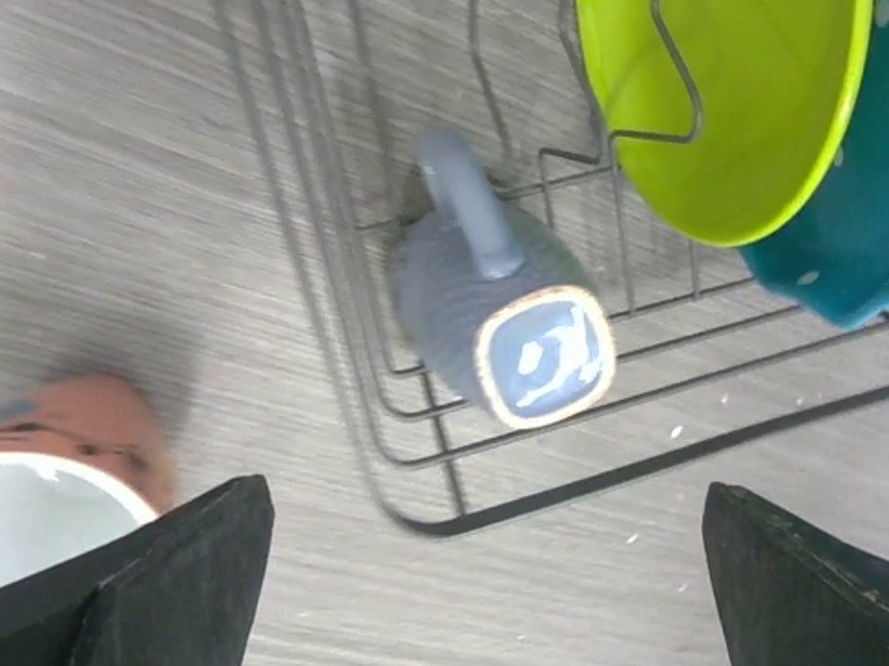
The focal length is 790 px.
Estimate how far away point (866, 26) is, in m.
0.187
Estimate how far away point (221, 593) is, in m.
0.124
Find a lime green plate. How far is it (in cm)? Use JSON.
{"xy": [763, 17], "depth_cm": 22.1}
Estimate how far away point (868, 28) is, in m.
0.187
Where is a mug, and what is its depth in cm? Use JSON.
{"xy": [506, 325], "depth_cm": 23.0}
